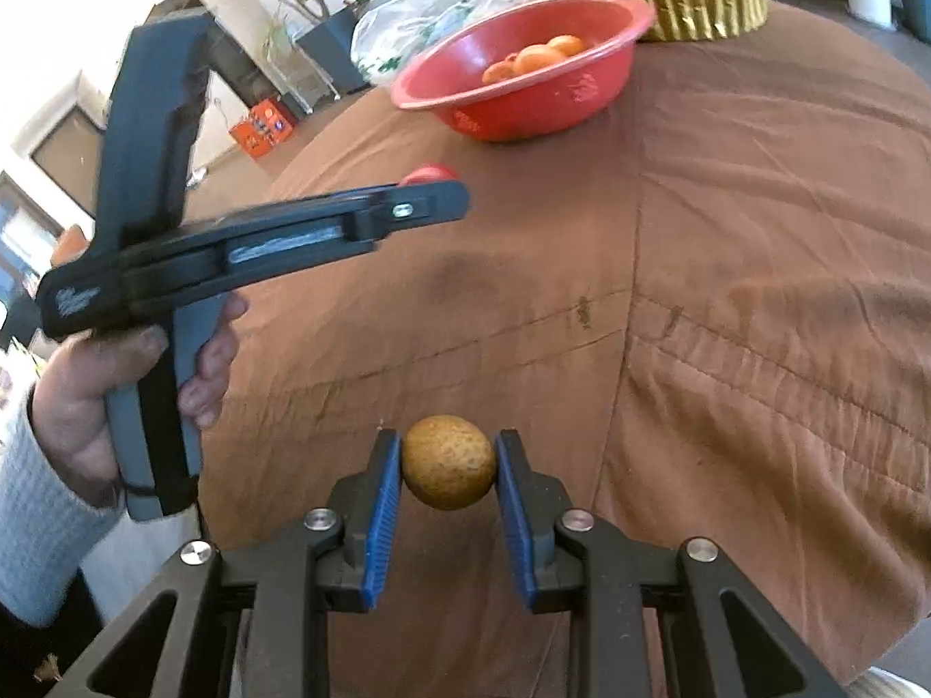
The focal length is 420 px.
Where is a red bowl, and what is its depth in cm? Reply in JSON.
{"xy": [443, 82], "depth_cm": 29.6}
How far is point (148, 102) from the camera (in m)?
0.092
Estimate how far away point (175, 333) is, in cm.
13.9
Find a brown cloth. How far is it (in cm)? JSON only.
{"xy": [719, 297], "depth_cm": 13.4}
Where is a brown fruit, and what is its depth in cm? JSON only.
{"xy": [450, 467], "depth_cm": 11.2}
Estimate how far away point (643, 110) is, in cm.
21.4
